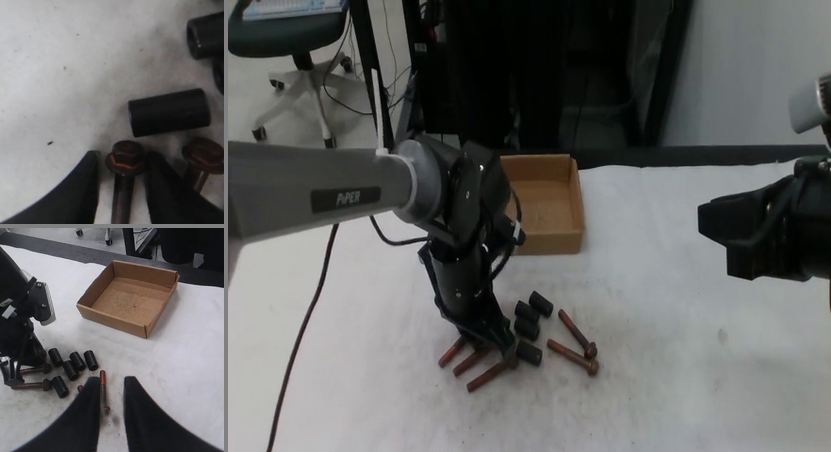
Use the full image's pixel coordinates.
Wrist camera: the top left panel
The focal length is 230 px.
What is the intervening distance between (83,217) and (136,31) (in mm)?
77

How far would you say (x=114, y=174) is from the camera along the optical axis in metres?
0.120

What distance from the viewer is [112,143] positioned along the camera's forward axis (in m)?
0.117

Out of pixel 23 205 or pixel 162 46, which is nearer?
pixel 162 46

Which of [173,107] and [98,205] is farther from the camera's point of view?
[98,205]

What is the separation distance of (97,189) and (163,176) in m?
0.031

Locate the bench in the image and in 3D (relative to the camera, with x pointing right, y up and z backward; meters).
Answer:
(40, 70), at (-0.034, 0.020, -0.112)

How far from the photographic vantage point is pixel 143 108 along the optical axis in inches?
3.82

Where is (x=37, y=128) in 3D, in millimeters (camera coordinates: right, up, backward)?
(-38, -8, -120)

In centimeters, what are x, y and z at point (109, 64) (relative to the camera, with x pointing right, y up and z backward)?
(-0.1, 2.2, -10.7)

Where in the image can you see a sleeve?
(169,112)

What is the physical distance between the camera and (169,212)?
0.244 feet

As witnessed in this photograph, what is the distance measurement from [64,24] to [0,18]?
0.030 metres

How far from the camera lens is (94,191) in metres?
0.096

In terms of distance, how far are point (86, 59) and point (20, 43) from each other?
3.2 centimetres

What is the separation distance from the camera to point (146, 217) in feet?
0.411

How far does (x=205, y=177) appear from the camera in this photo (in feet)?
0.339

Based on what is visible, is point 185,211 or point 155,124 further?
point 155,124

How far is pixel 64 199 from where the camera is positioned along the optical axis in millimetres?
74
